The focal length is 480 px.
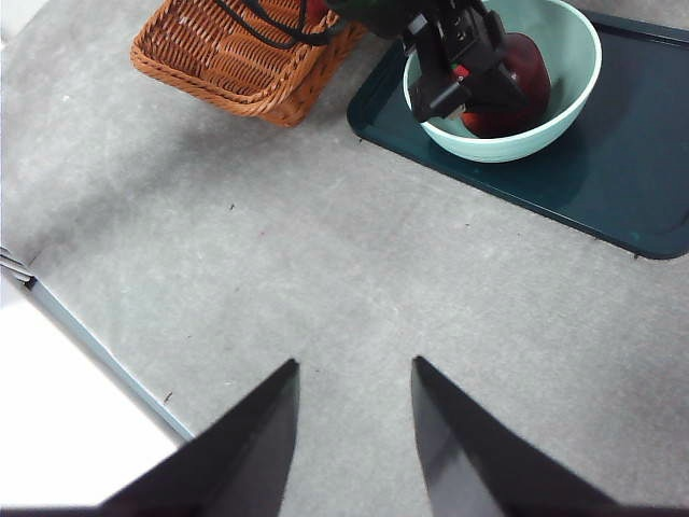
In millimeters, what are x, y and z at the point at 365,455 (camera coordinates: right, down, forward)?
(8, 121, 297)

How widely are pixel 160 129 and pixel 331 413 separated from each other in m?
0.330

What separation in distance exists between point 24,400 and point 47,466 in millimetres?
66

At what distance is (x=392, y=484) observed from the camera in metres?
0.286

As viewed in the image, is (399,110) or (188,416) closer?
(188,416)

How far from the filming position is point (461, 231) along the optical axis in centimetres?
33.5

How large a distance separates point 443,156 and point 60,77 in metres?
0.486

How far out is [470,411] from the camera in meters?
0.092

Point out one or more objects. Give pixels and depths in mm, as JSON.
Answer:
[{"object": "tray", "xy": [615, 178], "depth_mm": 312}]

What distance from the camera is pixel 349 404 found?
31.2cm

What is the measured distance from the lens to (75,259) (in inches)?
17.56

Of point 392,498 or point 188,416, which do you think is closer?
point 392,498

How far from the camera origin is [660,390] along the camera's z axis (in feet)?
0.860

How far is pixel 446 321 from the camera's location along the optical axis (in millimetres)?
313

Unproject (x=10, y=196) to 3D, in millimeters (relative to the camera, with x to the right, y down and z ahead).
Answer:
(-363, -64, 516)

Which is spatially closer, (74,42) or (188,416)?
(188,416)

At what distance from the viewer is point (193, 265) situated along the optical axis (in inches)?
15.73

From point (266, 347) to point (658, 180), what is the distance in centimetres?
27.9
